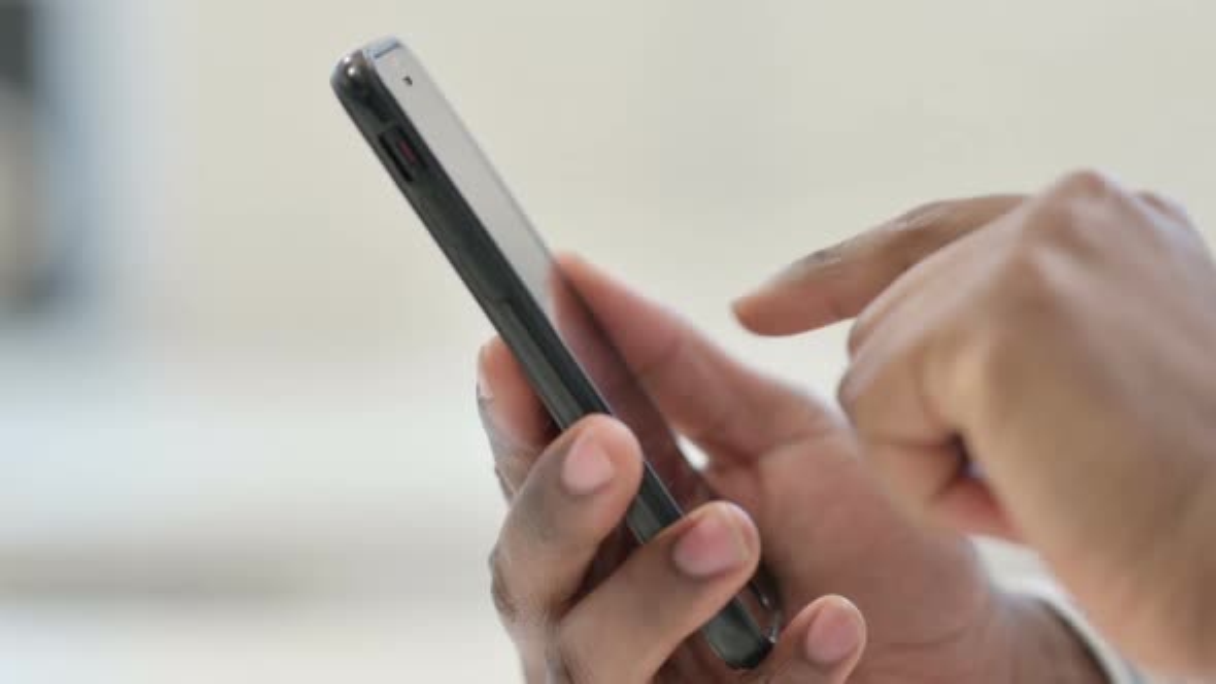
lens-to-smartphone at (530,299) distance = 359 mm
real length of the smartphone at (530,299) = 142 mm
